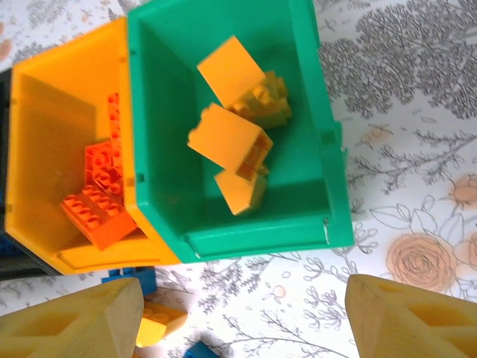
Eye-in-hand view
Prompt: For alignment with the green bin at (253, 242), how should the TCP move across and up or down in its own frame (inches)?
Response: It's 0.3 inches to the right and 1.8 inches down.

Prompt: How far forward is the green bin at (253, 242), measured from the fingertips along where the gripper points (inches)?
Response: 3.3 inches more.

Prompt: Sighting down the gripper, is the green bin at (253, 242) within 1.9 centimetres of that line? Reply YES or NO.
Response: NO

